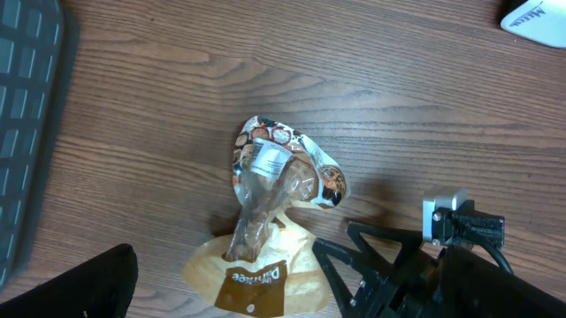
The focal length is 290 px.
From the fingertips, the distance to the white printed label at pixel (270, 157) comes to 7.8 inches.
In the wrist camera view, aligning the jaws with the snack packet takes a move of 1.2 inches to the left and 6.1 inches down.
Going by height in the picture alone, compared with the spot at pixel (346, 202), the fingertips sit lower.
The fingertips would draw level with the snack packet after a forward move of 5.5 inches.
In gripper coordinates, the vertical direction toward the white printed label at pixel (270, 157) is down.
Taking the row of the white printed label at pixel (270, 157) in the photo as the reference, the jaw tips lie below it.
